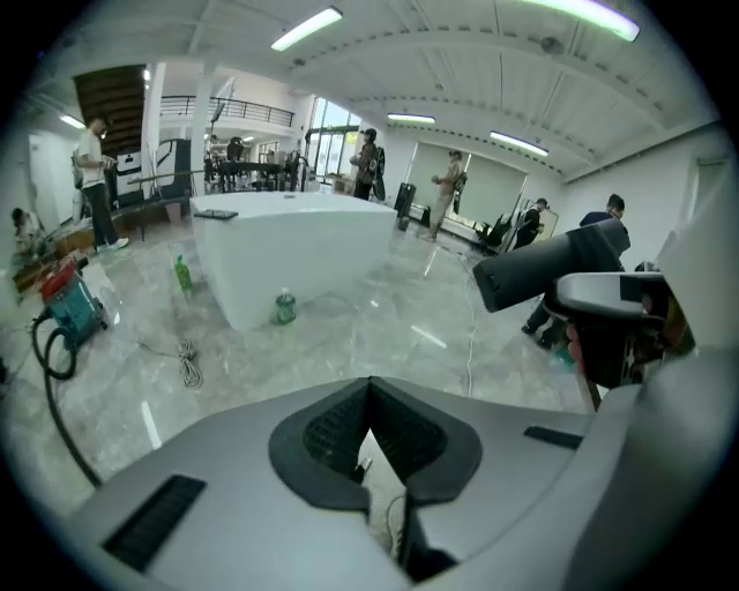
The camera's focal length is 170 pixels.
Give me the depth of the point at (351, 248). Report lengths in inches.
=> about 47.6 in
quick q: the white block farther from cam than the point at (485, 346)? Reply YES or NO.
=> NO
Say the depth of the point at (244, 389). Report lengths in inches.
=> about 22.6 in
